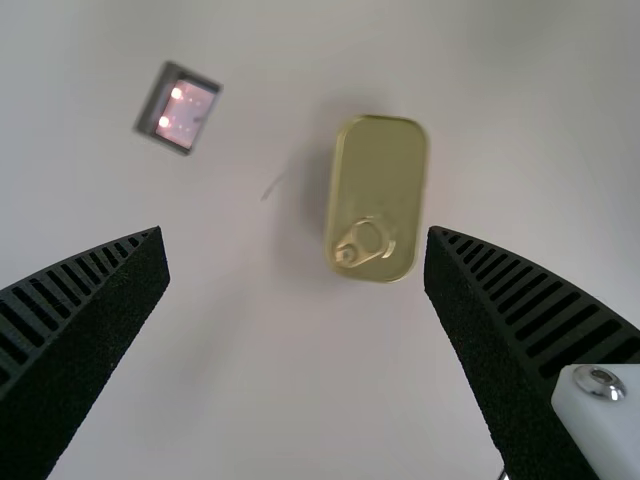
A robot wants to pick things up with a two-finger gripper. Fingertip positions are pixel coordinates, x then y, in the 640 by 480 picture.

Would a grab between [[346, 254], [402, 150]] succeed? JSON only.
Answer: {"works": false, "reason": "too_narrow"}

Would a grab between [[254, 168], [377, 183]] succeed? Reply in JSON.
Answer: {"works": false, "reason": "finger_hits_object"}

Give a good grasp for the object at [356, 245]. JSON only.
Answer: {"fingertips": [[316, 198], [434, 207]]}

